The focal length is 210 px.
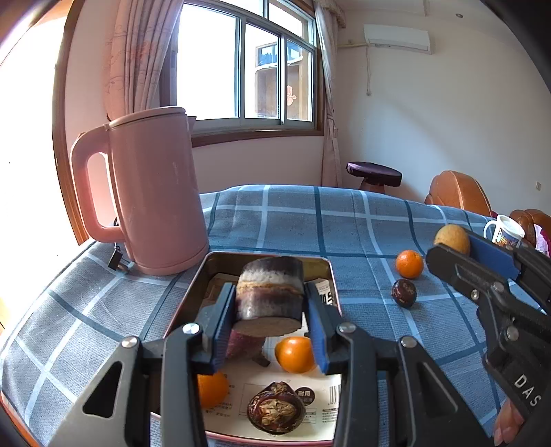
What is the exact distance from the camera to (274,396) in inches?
4.78

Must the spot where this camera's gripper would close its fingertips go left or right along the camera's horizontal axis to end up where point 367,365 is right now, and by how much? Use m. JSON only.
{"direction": "right", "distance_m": 0.033}

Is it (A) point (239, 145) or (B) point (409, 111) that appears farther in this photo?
(B) point (409, 111)

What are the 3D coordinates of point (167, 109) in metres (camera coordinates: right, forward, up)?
(-0.123, 0.200, 0.152)

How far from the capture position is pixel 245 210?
40.9 centimetres

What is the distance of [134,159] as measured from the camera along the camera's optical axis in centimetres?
20.7

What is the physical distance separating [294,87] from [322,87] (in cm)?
38.6

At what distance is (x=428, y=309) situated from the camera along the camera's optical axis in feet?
0.69

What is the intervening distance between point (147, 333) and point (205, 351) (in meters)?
0.18

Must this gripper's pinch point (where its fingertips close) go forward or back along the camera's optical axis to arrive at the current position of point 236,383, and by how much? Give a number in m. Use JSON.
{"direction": "forward", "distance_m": 0.021}

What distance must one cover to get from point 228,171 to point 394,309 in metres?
1.26

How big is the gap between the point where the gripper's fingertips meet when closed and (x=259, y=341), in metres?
0.06

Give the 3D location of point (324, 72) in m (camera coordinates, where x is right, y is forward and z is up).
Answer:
(0.598, 1.718, 1.763)

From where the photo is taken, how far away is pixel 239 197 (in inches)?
16.54

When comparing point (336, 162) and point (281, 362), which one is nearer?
point (281, 362)

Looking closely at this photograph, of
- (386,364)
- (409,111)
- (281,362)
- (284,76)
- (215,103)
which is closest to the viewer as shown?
(386,364)

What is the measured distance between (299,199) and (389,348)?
36.6cm

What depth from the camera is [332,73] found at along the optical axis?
66.67 inches

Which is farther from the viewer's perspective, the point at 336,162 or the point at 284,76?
the point at 336,162

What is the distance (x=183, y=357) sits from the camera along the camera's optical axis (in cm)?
6.0

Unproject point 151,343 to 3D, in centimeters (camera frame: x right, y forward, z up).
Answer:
(-5.0, 7.0, -4.5)

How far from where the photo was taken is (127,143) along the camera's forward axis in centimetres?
19.4

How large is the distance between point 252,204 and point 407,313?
33.1cm

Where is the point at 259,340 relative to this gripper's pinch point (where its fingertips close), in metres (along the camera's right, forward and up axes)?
(-0.008, 0.032, -0.055)

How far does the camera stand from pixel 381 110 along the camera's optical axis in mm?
1872

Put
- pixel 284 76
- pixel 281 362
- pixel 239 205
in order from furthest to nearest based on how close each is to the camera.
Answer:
1. pixel 284 76
2. pixel 239 205
3. pixel 281 362

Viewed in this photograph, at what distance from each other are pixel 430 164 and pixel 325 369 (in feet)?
8.74
